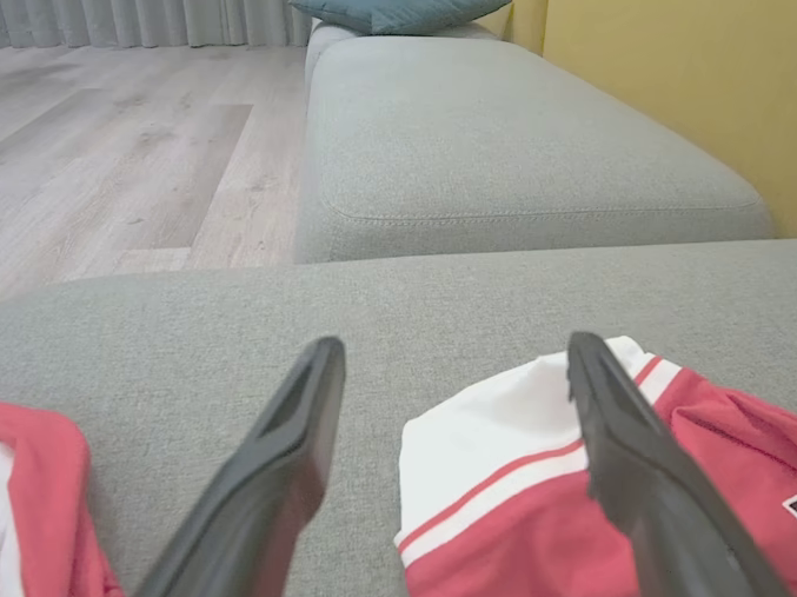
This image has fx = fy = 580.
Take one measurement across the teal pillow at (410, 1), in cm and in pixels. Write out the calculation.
Physical size ≈ 66.0 cm
Opposite edges: (290, 1), (510, 1)
Size in the image = 510 - 290 = 220 px
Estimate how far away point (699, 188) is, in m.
0.68
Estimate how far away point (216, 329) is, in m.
0.35
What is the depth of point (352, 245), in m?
0.59
